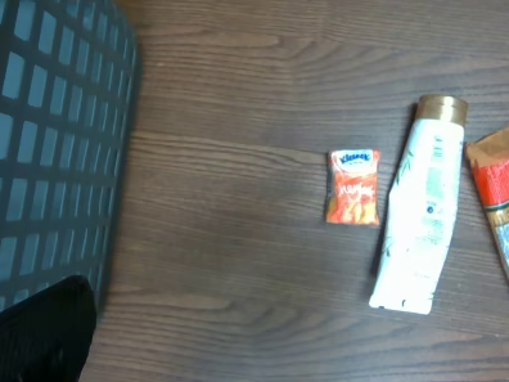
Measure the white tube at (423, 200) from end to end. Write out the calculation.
Actual size ≈ 20.9 cm
Edges: (403, 311), (442, 96)
Apparent size = √((442 - 403)² + (311 - 96)²) = 219 px
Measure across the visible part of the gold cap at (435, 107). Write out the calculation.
Actual size ≈ 4.7 cm
Edges: (418, 105), (467, 113)
Apparent size = √((467 - 418)² + (113 - 105)²) = 50 px
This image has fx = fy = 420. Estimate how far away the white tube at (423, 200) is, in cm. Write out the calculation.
Depth = focal length × actual size / apparent size = 420 × 20.9 / 219 = 40.1 cm
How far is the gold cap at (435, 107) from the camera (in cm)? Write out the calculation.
Depth = focal length × actual size / apparent size = 420 × 4.7 / 50 = 39.5 cm
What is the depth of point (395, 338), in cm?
41.5
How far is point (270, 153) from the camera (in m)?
0.44
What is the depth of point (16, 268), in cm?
26.9
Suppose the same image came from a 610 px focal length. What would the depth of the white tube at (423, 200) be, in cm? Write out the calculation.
Depth = focal length × actual size / apparent size = 610 × 20.9 / 219 = 58.2 cm
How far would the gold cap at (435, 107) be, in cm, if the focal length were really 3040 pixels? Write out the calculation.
Depth = focal length × actual size / apparent size = 3040 × 4.7 / 50 = 285.8 cm
